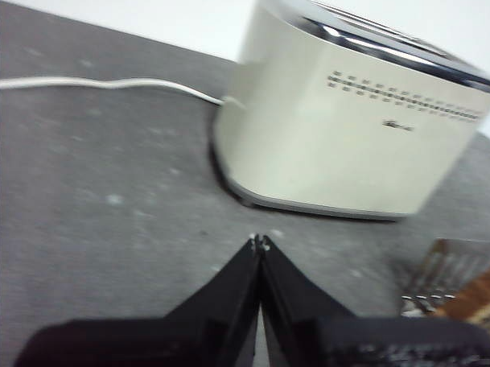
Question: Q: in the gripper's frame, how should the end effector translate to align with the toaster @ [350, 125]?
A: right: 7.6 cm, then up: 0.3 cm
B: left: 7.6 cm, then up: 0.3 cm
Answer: A

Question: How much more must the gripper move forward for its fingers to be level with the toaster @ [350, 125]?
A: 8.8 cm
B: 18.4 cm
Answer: B

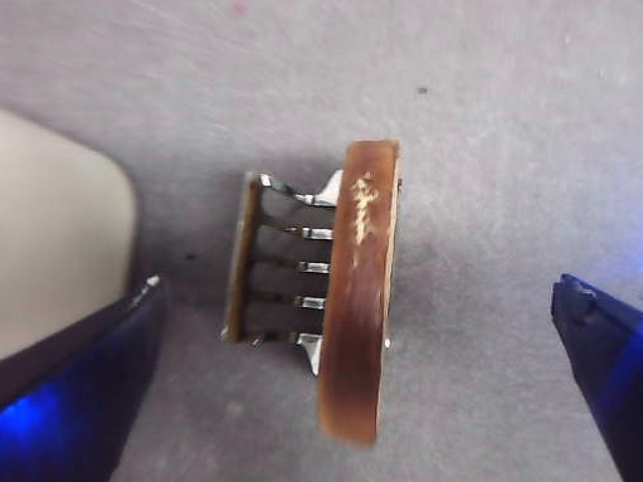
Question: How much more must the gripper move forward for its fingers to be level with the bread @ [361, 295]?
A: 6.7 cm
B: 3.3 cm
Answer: B

